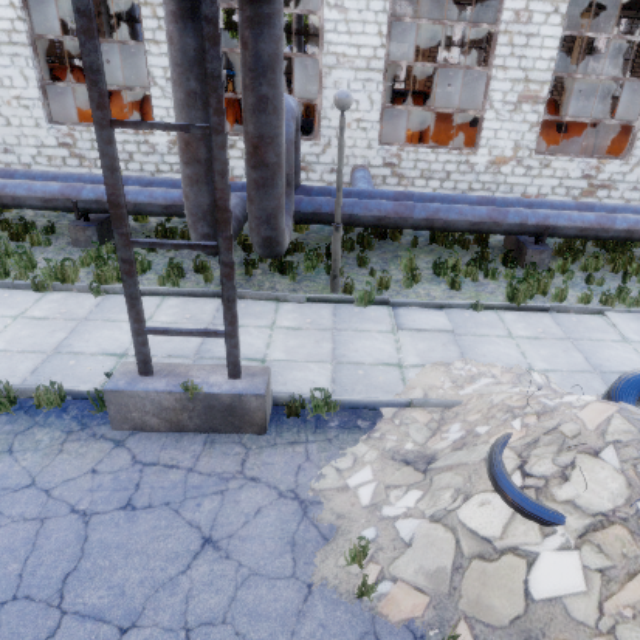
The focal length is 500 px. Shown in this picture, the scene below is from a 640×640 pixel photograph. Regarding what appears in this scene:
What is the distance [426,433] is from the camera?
582 cm

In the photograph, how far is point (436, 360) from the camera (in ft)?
24.2

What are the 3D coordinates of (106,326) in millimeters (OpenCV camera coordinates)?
(-3315, 113, 8073)

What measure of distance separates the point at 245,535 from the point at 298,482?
797 mm

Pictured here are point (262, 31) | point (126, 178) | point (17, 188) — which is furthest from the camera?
point (126, 178)

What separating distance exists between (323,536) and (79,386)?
3699mm

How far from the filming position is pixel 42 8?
6523cm

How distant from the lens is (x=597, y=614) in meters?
3.57

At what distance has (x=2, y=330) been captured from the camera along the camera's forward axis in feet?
25.8

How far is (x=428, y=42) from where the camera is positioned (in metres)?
28.0

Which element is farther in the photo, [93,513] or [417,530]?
[93,513]

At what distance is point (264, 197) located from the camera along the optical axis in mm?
7567

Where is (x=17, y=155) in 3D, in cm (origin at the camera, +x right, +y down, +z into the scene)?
(-831, -453, 1463)

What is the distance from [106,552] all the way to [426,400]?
12.6 ft

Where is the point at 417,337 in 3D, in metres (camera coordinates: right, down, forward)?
(1.60, 0.29, 7.92)

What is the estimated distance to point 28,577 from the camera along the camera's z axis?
14.0ft

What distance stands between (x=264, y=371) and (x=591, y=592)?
391 centimetres

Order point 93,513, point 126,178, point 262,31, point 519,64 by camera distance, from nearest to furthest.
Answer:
point 93,513 → point 262,31 → point 126,178 → point 519,64

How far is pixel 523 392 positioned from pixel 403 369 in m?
1.87

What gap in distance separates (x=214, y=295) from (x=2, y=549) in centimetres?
525

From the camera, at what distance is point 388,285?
9.56 metres

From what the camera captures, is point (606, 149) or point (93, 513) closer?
point (93, 513)

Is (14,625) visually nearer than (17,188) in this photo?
Yes
